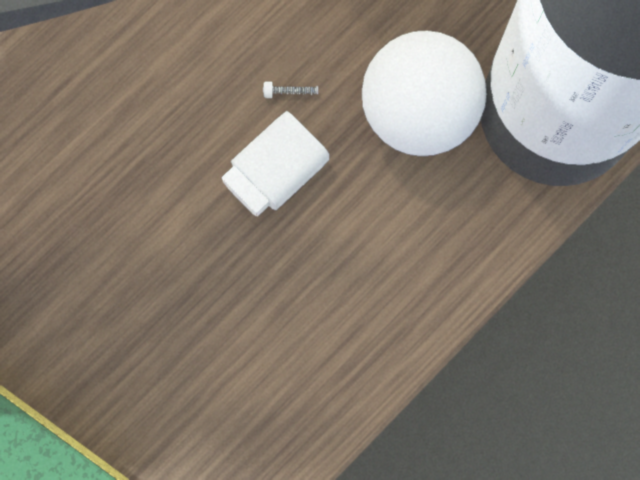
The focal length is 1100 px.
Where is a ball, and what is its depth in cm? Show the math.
Position in the image: (424, 93)
Edges: (380, 137), (467, 50)
Span in the image = √((467 − 380)² + (137 − 50)²) = 123 px
True span ≈ 5.5 cm
Depth = focal length × true span ÷ span in the image = 1100 × 5.5 ÷ 123 = 49.2 cm
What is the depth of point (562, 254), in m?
1.162
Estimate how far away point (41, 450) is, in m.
0.473
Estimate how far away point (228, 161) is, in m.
0.529
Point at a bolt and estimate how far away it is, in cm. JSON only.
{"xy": [273, 89], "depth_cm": 53.1}
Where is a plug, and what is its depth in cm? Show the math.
Position in the image: (275, 165)
Edges: (239, 198), (309, 133)
Span in the image = √((309 − 239)² + (198 − 133)²) = 96 px
True span ≈ 4.5 cm
Depth = focal length × true span ÷ span in the image = 1100 × 4.5 ÷ 96 = 51.6 cm
